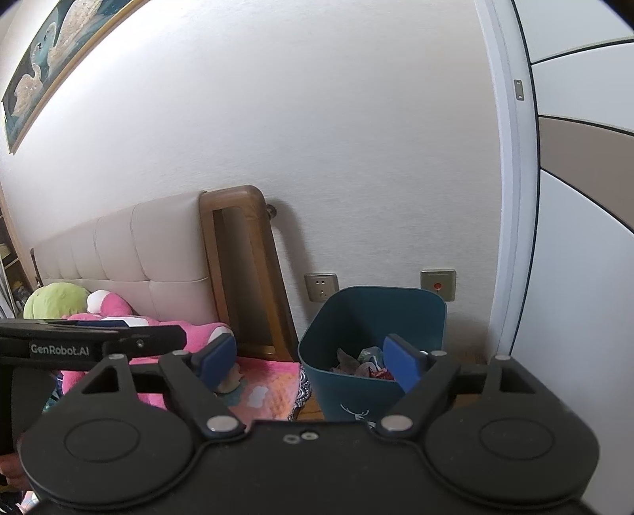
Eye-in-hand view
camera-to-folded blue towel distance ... No folded blue towel in view
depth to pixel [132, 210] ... 727 mm
